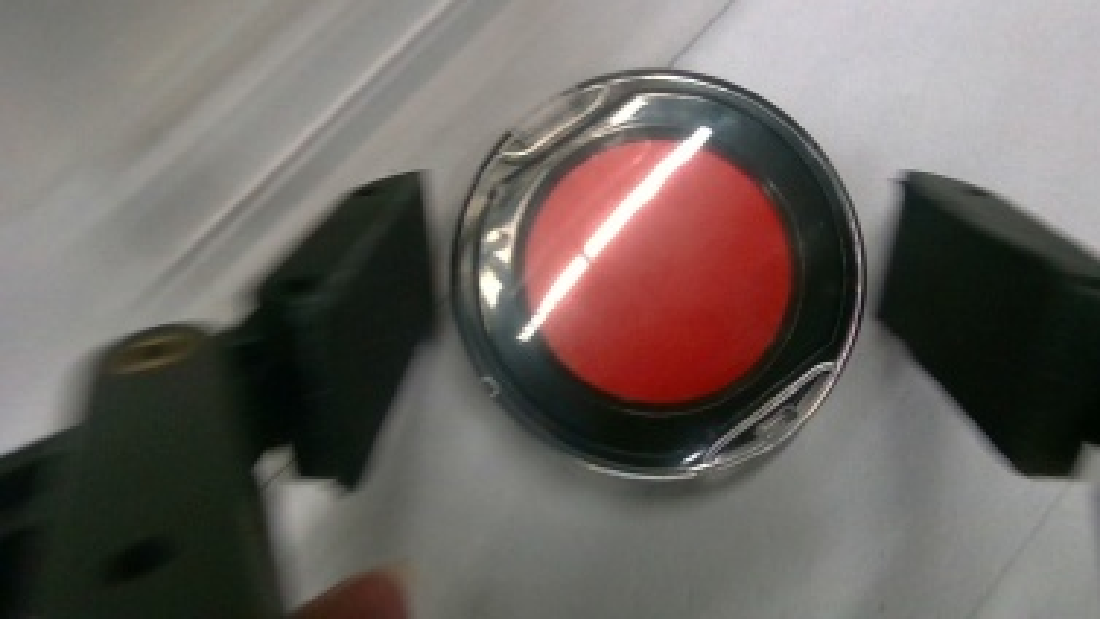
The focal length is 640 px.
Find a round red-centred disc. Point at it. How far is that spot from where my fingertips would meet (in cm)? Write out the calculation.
Where the fingertips would meet: at (646, 241), depth ≈ 10.8 cm
Round red-centred disc: at (657, 261), depth ≈ 9.7 cm
Ahead = object depth - fingertip depth = 9.7 - 10.8 = -1.1 cm
Right of the fingertips ≈ 0.1 cm
Down from the fingertips ≈ 0.3 cm
Distance = √(ahead² + right² + down²) = √((-1.1)² + 0.1² + 0.3²) = 1.1 cm
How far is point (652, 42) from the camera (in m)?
0.111
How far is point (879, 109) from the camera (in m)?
0.110
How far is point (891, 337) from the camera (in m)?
0.103
